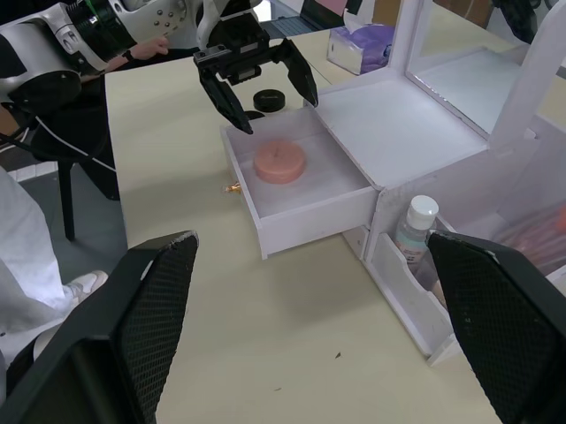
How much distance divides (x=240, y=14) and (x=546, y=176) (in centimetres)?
33.2

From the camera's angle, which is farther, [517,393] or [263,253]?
[263,253]

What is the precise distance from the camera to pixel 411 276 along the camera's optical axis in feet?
0.997

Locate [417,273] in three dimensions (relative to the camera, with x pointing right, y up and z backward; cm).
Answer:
(12.4, -6.0, -32.4)

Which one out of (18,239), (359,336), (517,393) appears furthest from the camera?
(18,239)

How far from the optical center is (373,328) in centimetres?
33.1

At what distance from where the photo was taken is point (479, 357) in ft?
0.260

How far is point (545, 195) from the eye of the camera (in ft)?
1.115

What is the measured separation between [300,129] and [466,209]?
20.0cm

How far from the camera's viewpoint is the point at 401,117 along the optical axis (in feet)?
1.147

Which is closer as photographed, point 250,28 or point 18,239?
point 250,28

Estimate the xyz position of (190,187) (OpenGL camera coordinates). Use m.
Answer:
(-0.124, 0.028, -0.460)

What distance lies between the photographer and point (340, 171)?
0.369m

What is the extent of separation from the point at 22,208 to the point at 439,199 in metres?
0.836

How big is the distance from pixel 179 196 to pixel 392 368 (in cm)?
31.3

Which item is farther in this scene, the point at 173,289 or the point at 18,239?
the point at 18,239

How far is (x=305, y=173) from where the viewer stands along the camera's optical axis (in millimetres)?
370

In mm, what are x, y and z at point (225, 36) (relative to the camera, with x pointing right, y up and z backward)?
(-55, 158, -319)

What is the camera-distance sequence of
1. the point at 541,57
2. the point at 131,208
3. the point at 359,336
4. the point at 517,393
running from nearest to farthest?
the point at 517,393 < the point at 541,57 < the point at 359,336 < the point at 131,208

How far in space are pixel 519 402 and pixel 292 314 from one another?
0.285 m

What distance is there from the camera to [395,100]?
1.221 ft

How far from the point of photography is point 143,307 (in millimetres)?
66

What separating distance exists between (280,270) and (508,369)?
0.311 metres
